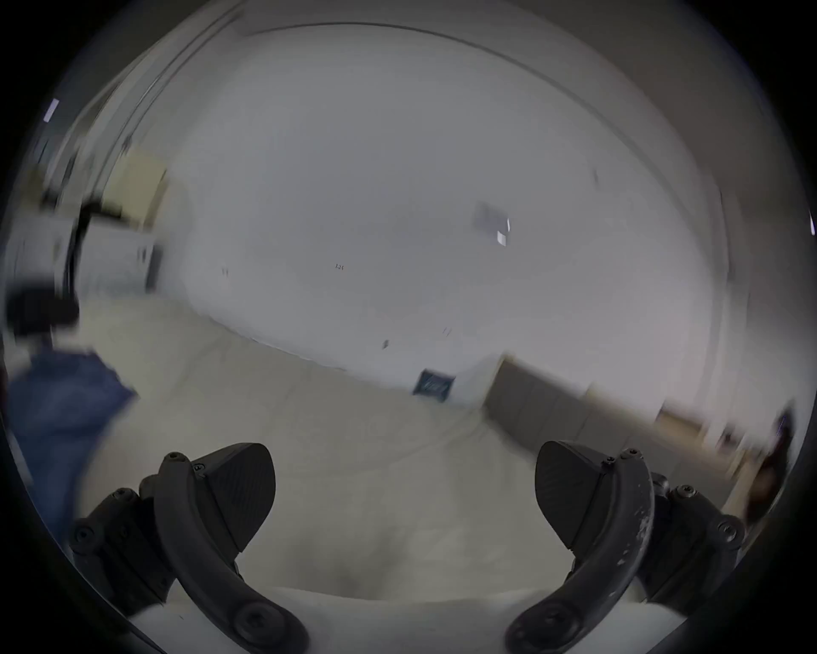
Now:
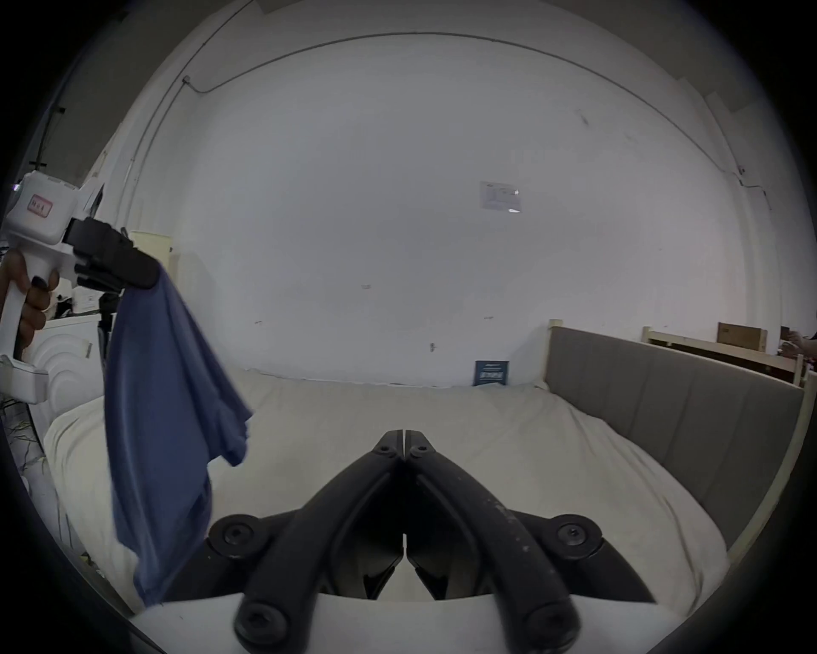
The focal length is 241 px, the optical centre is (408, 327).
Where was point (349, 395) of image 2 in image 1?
[292, 368]
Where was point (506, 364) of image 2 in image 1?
[451, 381]
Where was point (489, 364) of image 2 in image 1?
[435, 377]
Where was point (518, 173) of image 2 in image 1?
[518, 209]
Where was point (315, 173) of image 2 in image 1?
[330, 144]
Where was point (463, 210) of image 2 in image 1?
[454, 226]
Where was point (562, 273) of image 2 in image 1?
[528, 313]
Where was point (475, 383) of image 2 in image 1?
[416, 391]
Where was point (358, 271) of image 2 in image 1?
[336, 251]
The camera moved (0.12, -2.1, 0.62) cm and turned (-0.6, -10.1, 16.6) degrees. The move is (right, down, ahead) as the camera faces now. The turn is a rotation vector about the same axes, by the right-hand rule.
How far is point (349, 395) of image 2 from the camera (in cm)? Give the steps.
Match in image 1: (292, 368)
Lens distortion: too large to triangulate
Depth by eye ≈ 94.7 cm
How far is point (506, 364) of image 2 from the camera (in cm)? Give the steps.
Match in image 1: (451, 381)
Lens distortion: small
Corrected for the turn = (451, 381) rotated by (0.6, 10.1, -16.6) degrees = (510, 360)
Parallax in x = 510 − 506 = 4 px, too small to triangulate
Depth by eye ≈ 117.4 cm
